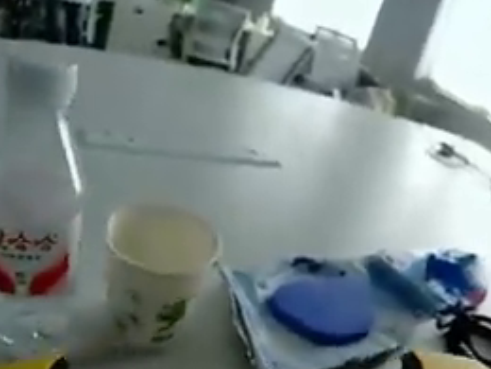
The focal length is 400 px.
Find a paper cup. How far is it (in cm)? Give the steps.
Location: (161, 245)
Opposite edges: (159, 344), (164, 206)
Span in the image = √((164 - 159)² + (344 - 206)²) = 138 px
Actual span ≈ 9.1 cm
Depth = focal length · actual span / span in the image = 400 · 9.1 / 138 = 26.4 cm
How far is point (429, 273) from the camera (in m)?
0.41
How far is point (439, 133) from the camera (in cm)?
152.4
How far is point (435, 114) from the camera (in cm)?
226.4
